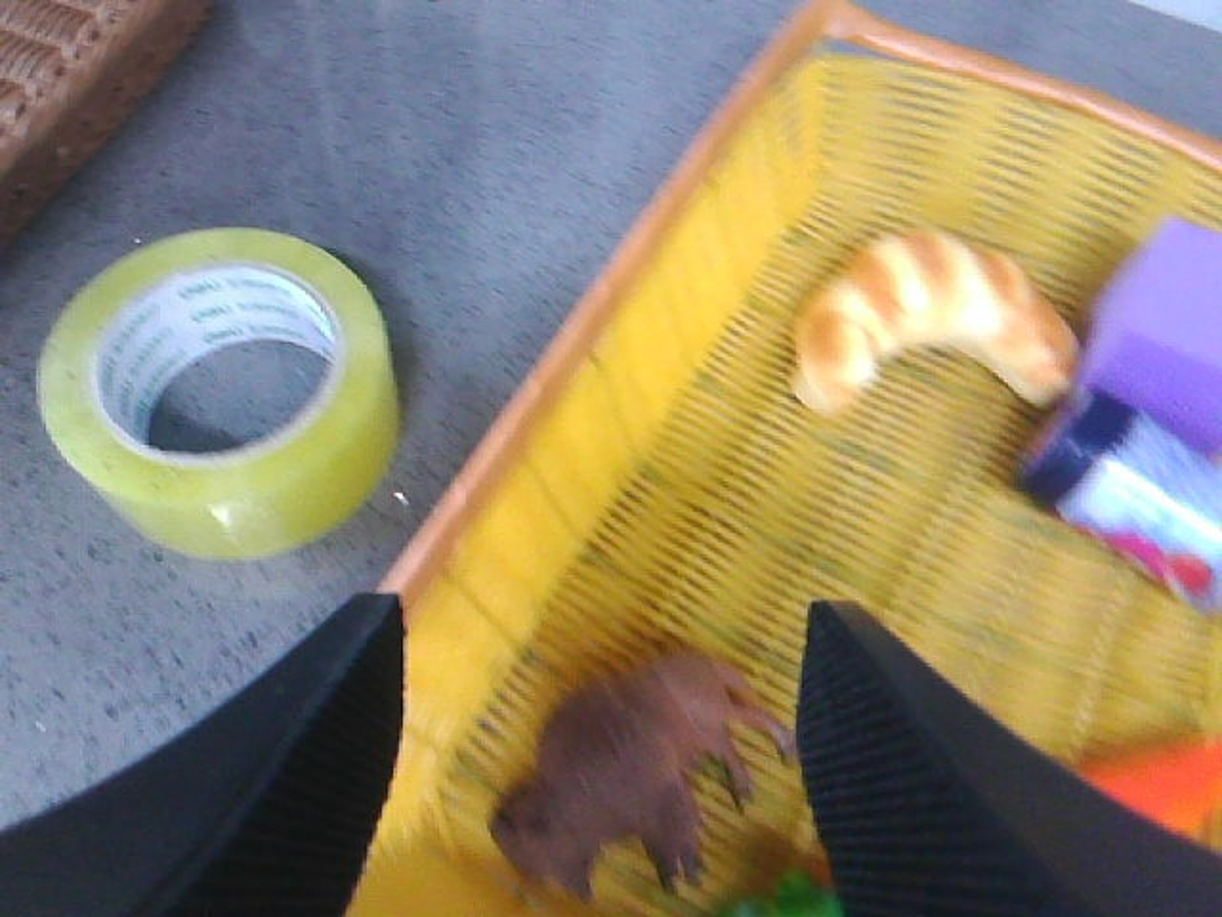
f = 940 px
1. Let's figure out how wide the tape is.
About 4.8 in.
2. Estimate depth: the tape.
About 13.8 in.
